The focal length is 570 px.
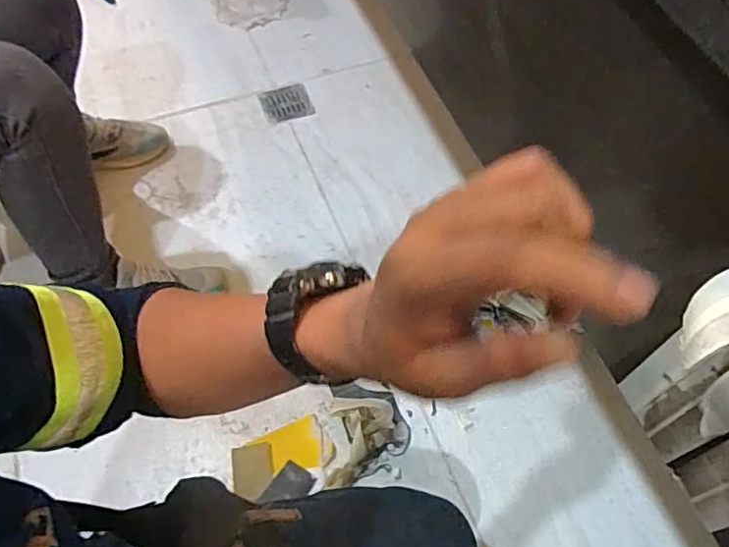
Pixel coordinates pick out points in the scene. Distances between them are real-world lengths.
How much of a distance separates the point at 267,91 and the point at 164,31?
322 millimetres

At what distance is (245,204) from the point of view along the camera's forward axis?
46.44 inches

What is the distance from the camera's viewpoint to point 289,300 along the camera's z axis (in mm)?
316

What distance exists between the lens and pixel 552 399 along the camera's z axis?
0.912 m

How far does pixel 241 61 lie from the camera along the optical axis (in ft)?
4.651

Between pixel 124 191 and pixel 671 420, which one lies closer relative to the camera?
pixel 671 420

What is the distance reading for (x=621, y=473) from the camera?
32.75 inches

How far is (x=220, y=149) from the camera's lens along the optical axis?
4.179ft

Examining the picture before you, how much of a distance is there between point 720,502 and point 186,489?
38.7 centimetres

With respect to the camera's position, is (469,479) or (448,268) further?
(469,479)

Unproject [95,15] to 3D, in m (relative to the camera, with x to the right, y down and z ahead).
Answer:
(-0.594, -0.577, 1.464)

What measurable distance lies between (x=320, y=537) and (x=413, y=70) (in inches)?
42.05

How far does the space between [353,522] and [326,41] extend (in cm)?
115.9

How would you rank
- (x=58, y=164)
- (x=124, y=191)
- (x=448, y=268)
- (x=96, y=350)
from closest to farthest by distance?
(x=448, y=268) → (x=96, y=350) → (x=58, y=164) → (x=124, y=191)

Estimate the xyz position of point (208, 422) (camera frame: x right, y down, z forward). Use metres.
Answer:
(-0.242, 0.241, 0.934)

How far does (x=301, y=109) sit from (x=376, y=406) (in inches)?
29.53

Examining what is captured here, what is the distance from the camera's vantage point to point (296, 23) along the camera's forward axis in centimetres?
146.4

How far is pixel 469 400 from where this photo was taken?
932 millimetres

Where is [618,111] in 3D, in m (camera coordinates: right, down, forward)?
(0.116, -0.073, 0.254)

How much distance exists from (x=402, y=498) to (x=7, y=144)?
60.1cm

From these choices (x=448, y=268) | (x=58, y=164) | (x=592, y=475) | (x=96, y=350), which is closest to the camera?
(x=448, y=268)

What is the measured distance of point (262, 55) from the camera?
1418mm

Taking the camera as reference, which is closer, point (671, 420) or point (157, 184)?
point (671, 420)
